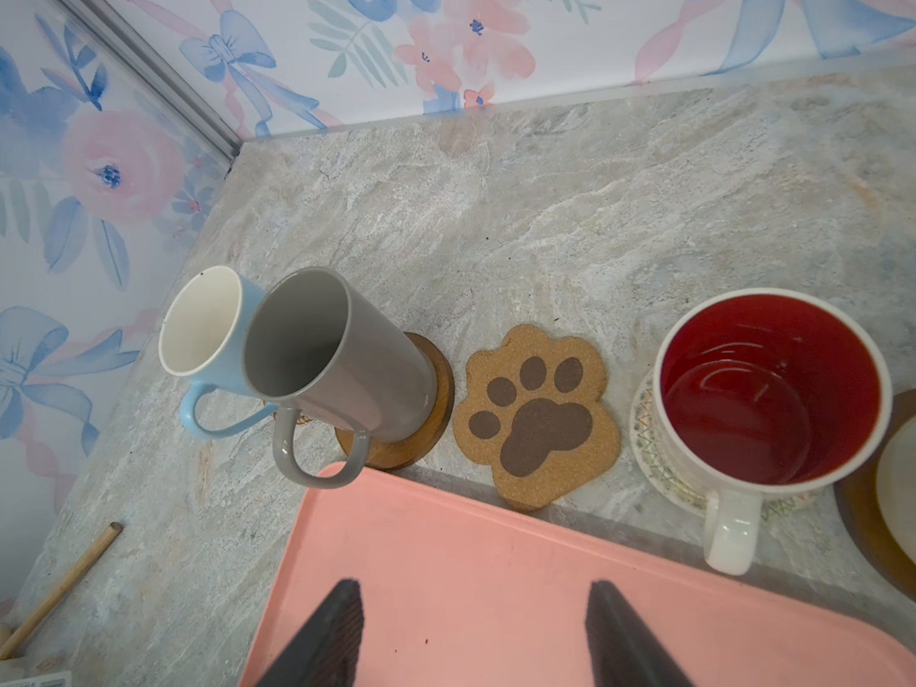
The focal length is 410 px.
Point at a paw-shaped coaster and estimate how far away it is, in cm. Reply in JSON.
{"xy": [534, 425], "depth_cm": 29.0}
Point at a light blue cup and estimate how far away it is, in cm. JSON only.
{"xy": [207, 320], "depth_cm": 34.2}
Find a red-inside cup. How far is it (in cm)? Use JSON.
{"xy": [776, 392], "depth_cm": 23.5}
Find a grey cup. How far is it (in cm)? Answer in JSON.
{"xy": [302, 346], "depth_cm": 28.9}
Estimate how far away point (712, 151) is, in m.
0.317
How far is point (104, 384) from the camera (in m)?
0.555
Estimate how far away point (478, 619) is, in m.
0.264
